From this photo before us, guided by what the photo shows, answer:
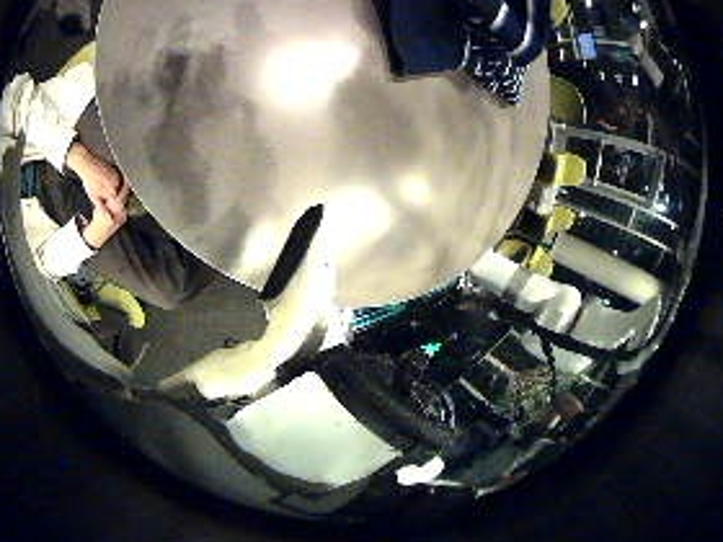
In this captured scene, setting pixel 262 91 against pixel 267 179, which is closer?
pixel 262 91

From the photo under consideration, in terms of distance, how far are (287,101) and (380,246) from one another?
0.18 metres

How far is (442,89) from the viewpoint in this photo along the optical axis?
0.14m

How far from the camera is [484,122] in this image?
194 mm

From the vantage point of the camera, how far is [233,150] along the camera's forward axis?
0.10 m

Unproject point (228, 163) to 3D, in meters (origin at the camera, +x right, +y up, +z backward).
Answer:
(-0.098, 0.066, -0.108)

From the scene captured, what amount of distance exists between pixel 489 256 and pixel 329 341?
432 mm

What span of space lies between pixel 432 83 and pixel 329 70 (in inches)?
4.67

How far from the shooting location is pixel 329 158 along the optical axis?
139 mm

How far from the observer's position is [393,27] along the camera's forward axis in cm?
6.5

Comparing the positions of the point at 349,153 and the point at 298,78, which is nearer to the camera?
the point at 298,78

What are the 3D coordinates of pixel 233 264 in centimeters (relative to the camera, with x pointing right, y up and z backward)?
(-11.2, -0.4, -16.4)

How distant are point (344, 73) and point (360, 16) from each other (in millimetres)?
59

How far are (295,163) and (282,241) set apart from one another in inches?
2.76

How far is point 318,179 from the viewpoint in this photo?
0.15m

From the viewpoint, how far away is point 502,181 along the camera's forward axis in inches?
11.73

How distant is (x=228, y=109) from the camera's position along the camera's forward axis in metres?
0.08

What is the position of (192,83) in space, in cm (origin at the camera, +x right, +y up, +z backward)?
(-11.9, 10.4, -5.9)

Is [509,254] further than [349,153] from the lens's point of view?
Yes

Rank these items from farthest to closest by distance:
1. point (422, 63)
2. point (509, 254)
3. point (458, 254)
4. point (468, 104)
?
point (509, 254), point (458, 254), point (468, 104), point (422, 63)

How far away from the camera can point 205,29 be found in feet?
0.11

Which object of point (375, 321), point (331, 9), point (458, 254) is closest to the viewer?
point (331, 9)

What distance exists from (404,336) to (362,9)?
22.78 inches
